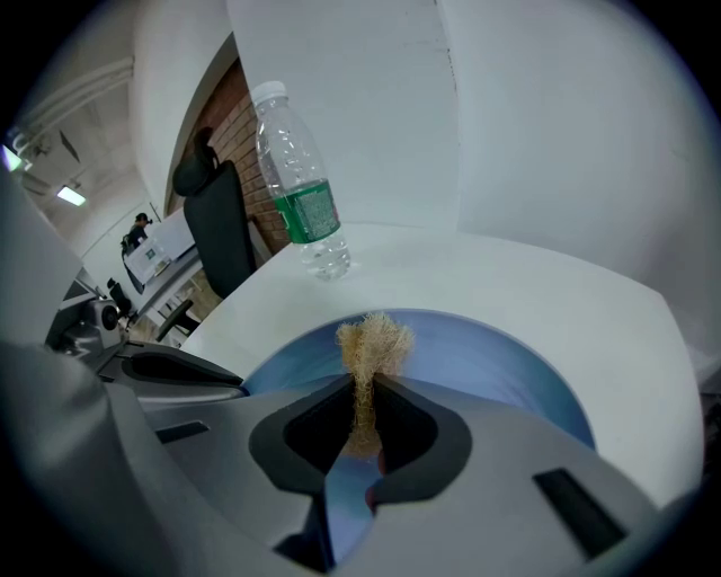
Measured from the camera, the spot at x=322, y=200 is 158 mm away.
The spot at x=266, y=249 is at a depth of 972 mm.
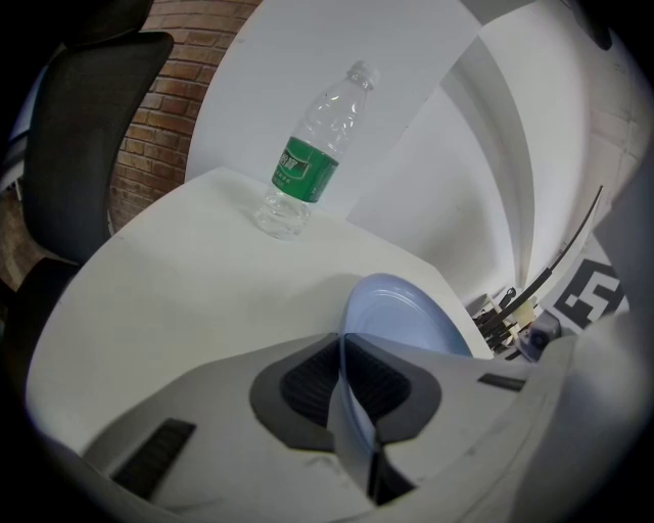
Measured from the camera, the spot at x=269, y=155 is 271 mm away.
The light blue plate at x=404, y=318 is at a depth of 198 mm.
